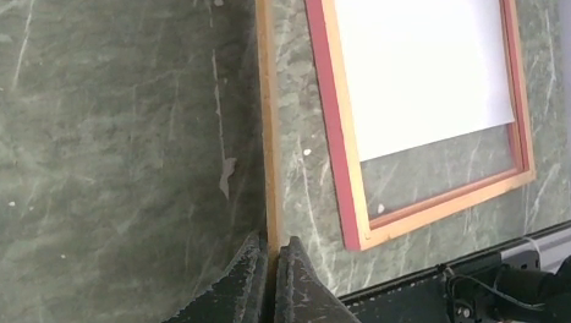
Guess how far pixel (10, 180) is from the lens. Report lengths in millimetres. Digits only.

319

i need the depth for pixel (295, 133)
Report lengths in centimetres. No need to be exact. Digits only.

46

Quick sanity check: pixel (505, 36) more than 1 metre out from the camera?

No

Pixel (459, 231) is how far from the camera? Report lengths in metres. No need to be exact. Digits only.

0.60

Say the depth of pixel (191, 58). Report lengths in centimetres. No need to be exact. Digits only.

40

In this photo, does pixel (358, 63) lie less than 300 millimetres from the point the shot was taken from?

No

